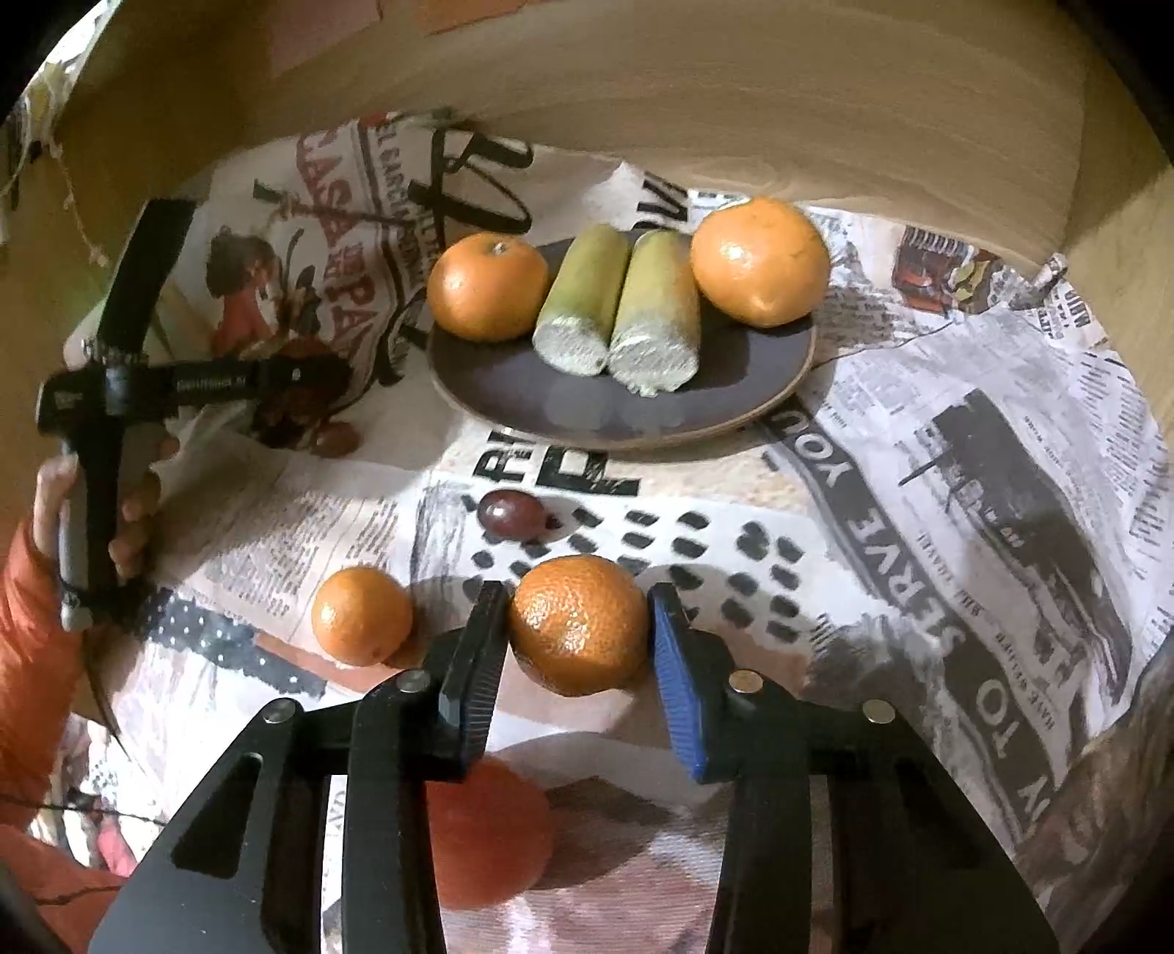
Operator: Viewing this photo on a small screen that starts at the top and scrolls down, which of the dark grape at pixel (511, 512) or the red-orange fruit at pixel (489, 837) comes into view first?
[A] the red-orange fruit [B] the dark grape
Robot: B
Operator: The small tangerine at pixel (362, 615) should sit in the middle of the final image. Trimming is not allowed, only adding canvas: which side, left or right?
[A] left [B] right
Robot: A
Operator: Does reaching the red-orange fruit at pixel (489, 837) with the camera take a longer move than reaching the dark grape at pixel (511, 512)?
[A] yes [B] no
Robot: B
